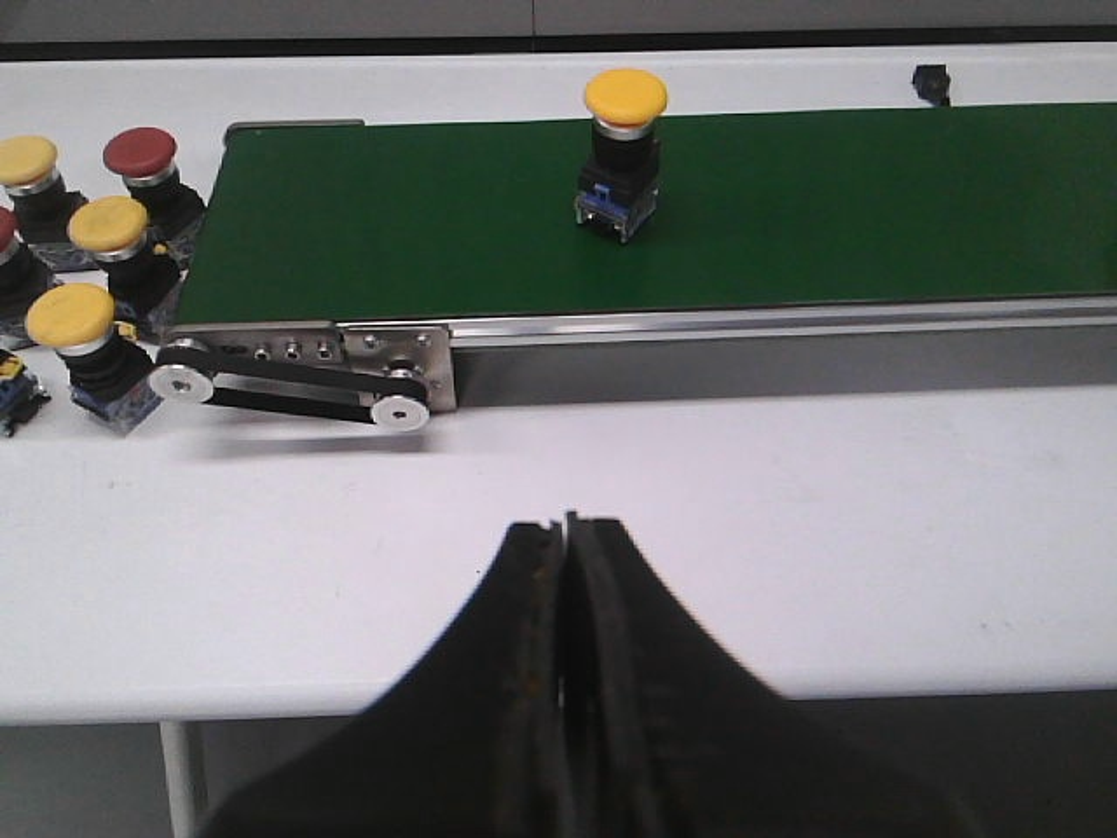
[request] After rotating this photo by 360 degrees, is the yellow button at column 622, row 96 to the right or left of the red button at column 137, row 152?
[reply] Right
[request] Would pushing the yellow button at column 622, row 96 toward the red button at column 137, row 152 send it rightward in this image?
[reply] No
